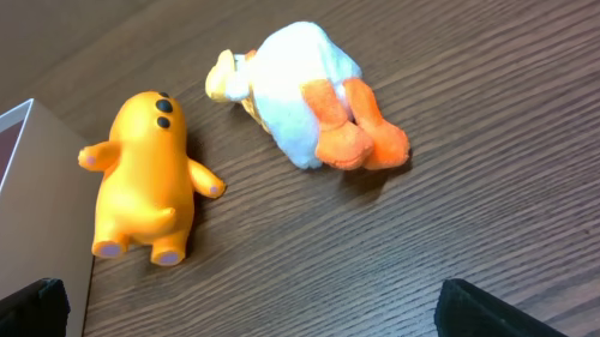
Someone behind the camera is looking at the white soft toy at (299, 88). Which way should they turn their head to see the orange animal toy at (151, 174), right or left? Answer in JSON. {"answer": "left"}
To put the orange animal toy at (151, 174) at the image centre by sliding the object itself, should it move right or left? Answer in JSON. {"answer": "right"}
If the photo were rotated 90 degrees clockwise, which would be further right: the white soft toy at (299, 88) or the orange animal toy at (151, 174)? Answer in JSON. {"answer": "the white soft toy"}
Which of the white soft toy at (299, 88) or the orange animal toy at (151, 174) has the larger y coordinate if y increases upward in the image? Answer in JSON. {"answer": "the white soft toy"}
